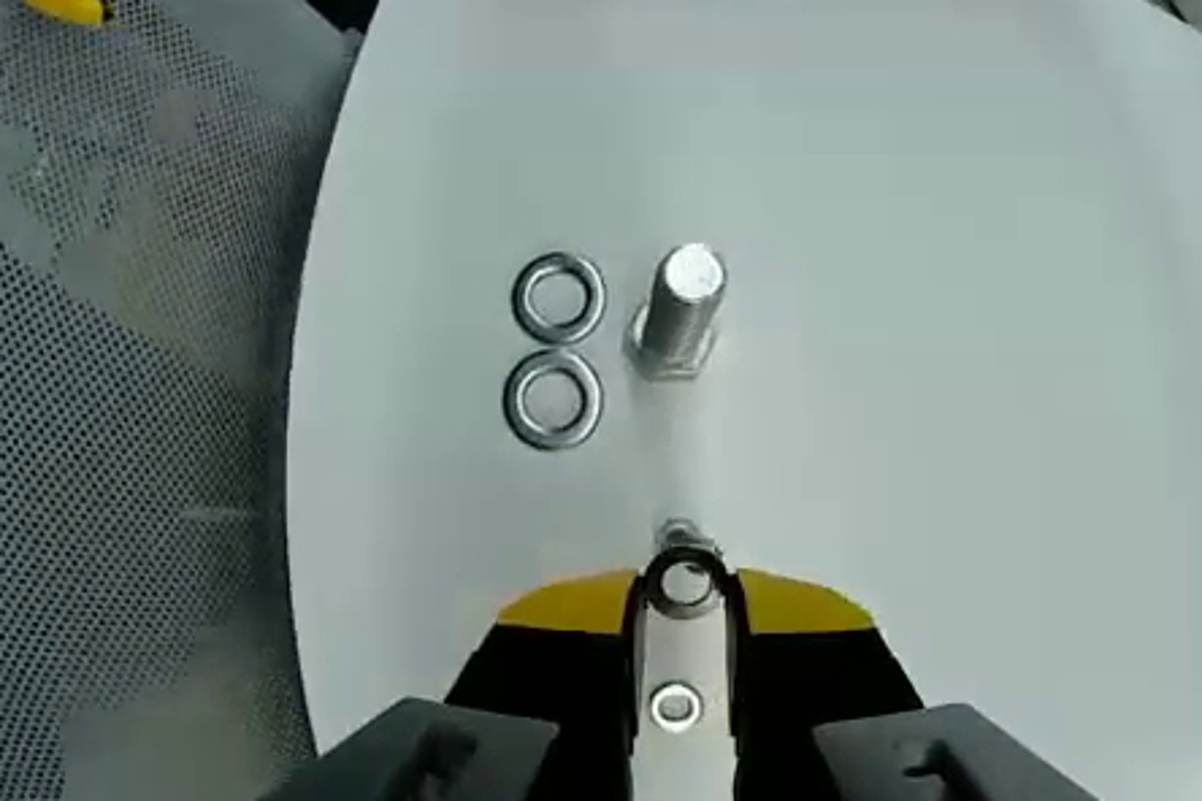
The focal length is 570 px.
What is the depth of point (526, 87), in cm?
24.6
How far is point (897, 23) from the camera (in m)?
0.284
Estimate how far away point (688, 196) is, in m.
0.233
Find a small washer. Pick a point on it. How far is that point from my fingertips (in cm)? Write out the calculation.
Where the fingertips would meet: pixel (708, 559), depth ≈ 12.8 cm
Small washer: pixel (553, 266), depth ≈ 21.8 cm
Ahead = object depth - fingertip depth = 21.8 - 12.8 = 9.0 cm
Right of the fingertips ≈ -5.3 cm
Down from the fingertips ≈ -7.9 cm
Distance = sqrt(ahead^2 + right^2 + down^2) = sqrt(9.0^2 + (-5.3)^2 + (-7.9)^2) = 13.1 cm
